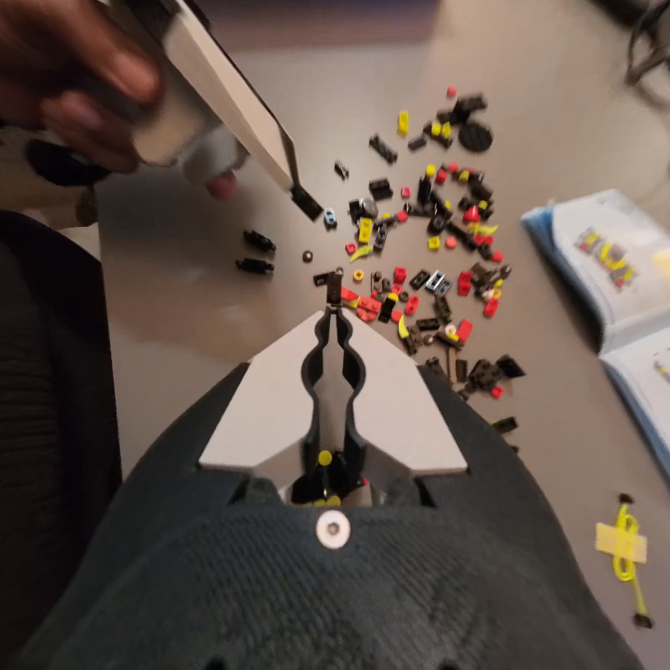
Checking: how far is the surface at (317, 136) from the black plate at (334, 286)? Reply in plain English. Straight-line distance, the surface at (317, 136) to the black plate at (334, 286): 17.8cm.
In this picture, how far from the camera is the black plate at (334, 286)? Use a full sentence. The black plate at (334, 286) lies at roughly 14.9cm from the camera.
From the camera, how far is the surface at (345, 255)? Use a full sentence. The camera sees the surface at (345, 255) at a depth of 22.1cm.
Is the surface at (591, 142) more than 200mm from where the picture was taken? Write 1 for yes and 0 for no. 1
